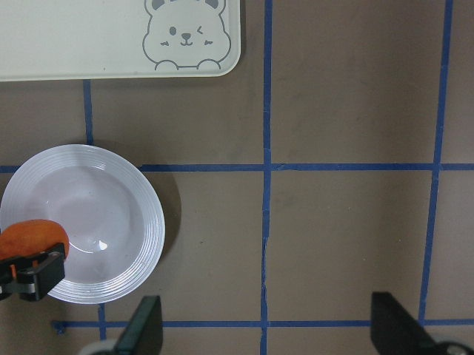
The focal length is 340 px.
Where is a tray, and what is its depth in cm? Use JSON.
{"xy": [53, 38], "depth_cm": 44.8}
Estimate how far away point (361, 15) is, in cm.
44.6
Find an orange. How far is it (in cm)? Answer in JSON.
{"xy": [27, 238], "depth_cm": 38.4}
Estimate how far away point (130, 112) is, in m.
0.466
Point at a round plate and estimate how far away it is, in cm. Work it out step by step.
Pixel: (83, 188)
Edges: (38, 154), (135, 288)
Size in pixels = sqrt((135 - 38)^2 + (288 - 154)^2) = 165 px
True size ≈ 22.3 cm
Distance = focal length * true size / size in pixels = 340 * 22.3 / 165 = 46.0 cm
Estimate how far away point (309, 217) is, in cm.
49.1
